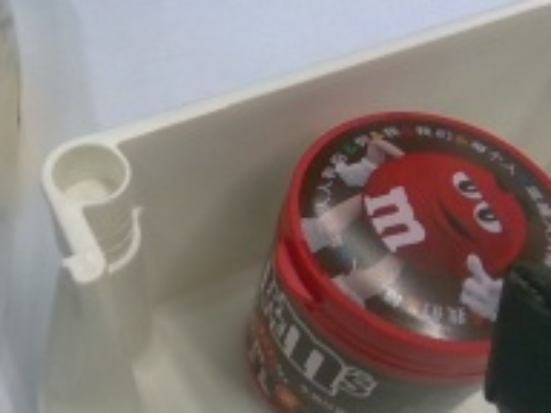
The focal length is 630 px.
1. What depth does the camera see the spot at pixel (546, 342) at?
0.088 metres
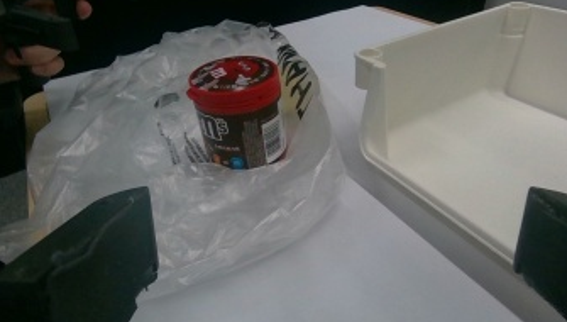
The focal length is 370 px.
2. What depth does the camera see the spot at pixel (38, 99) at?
0.470 metres
